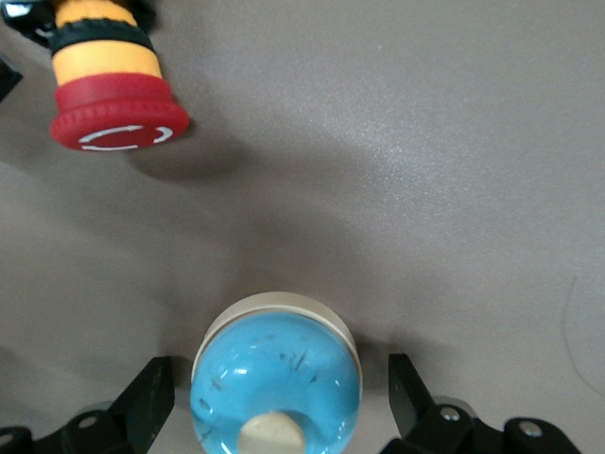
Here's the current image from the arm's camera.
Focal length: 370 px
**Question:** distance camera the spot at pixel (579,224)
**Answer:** 13.7 cm

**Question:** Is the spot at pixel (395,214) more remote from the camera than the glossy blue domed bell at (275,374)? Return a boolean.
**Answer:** true

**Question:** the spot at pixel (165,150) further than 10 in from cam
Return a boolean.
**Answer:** false

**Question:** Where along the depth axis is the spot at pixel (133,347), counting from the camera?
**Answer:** 14.3 cm

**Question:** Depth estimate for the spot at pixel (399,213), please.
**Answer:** 13.6 cm

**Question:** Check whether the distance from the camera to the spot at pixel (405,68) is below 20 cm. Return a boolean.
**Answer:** true

